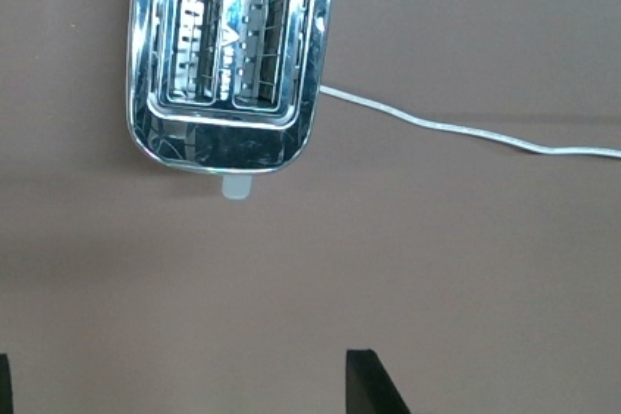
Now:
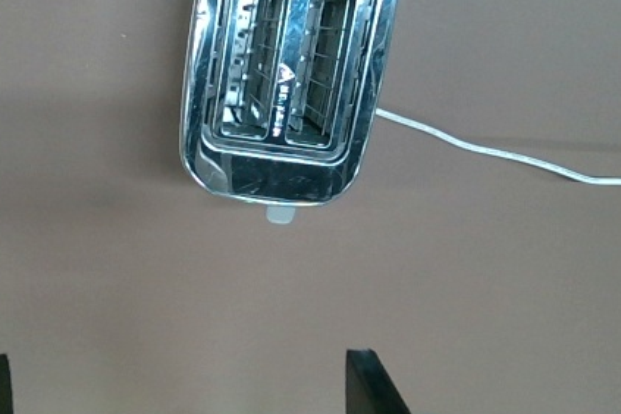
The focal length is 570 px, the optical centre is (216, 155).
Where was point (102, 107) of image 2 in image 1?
[54, 100]
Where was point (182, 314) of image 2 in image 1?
[148, 313]
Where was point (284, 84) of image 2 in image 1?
[228, 46]
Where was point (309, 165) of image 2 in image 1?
[258, 128]
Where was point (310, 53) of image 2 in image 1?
[259, 29]
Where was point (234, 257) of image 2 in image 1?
[197, 249]
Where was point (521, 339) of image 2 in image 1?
[494, 319]
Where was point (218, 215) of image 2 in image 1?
[178, 205]
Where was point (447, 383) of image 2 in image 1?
[423, 370]
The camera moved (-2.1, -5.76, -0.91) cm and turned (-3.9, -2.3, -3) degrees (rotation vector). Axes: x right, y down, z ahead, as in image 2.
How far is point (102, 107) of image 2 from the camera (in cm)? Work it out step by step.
Match in image 1: (54, 100)
Lens distortion: small
Without the rotation = (54, 100) rotated by (3.9, 2.3, 3) degrees = (81, 53)
Shift in y = 53 − 107 = -54 px
Pixels from centre = 53 − 155 = -102 px
Depth = (focal length × move down − pixels from centre × move ahead) / shift = (570 × (-5.76) − (-102) × (-0.91)) / (-54) = (-3283.2 − 92.82) / (-54) = -3376.02 / (-54) = 62.5 cm
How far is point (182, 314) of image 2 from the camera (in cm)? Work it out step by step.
Match in image 1: (148, 313)
Lens distortion: small
Without the rotation = (148, 313) rotated by (3.9, 2.3, 3) degrees = (165, 268)
Shift in y = 268 − 314 = -46 px
Pixels from centre = 268 − 155 = 113 px
Depth = (focal length × move down − pixels from centre × move ahead) / shift = (570 × (-5.76) − 113 × (-0.91)) / (-46) = (-3283.2 − (-102.83)) / (-46) = -3180.37 / (-46) = 69.1 cm
